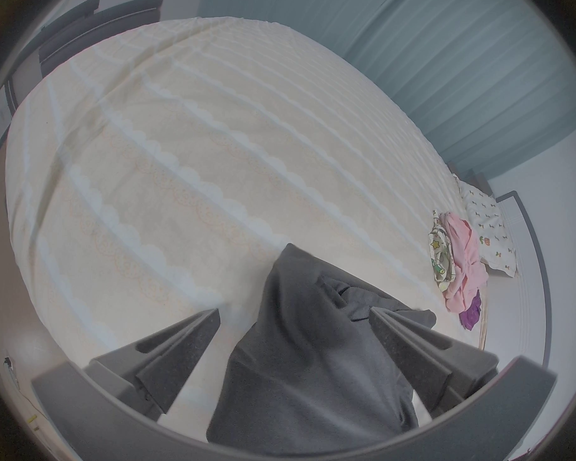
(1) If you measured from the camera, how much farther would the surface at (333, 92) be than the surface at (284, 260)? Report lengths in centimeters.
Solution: 19.4
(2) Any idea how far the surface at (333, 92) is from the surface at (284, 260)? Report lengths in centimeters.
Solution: 45.1
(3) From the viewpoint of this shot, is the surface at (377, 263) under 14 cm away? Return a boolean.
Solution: False
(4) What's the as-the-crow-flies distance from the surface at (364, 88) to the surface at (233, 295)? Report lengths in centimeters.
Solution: 87.0
